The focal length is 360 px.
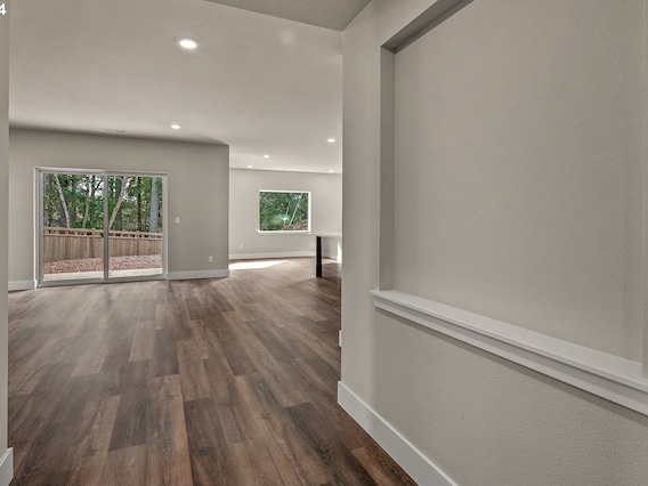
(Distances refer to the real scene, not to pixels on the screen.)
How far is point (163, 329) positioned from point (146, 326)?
22cm

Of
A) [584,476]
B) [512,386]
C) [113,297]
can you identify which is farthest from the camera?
[113,297]

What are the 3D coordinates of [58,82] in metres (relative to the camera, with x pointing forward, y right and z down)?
(3.59, -2.68, -1.62)

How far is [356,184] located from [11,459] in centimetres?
203

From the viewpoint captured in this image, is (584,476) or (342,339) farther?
(342,339)

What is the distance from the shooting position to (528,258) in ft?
3.79

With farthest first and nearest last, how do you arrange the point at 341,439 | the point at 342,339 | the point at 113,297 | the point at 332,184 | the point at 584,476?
the point at 332,184, the point at 113,297, the point at 342,339, the point at 341,439, the point at 584,476

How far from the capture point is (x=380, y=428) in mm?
1790

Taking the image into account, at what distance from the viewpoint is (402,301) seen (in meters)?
1.59

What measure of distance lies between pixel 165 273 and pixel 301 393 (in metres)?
5.01

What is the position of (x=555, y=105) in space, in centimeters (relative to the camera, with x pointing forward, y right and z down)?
(107, 68, -41)

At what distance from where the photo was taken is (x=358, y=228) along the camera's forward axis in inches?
78.5

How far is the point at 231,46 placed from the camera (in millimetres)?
2879

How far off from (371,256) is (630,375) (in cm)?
115

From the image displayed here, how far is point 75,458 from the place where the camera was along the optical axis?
5.44ft

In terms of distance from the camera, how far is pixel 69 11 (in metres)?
2.37

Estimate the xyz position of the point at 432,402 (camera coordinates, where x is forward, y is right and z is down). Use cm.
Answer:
(148, 45, 65)

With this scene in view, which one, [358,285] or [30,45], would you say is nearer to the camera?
[358,285]

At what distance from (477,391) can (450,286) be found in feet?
1.32

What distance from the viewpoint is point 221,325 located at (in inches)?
148

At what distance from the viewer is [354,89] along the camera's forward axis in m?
2.02

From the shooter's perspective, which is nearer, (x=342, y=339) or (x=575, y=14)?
(x=575, y=14)

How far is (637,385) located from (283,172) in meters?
9.98
